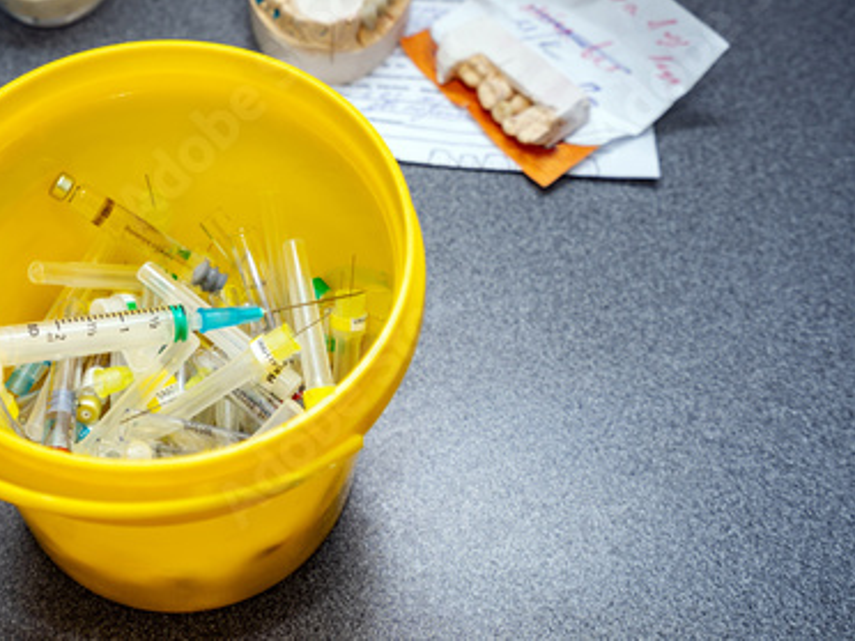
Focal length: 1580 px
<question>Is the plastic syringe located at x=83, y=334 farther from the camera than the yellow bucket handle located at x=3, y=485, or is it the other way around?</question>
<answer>The plastic syringe</answer>
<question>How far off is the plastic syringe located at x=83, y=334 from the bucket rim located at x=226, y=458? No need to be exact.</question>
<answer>113 millimeters</answer>
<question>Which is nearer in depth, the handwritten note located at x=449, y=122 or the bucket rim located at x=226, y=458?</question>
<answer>The bucket rim</answer>
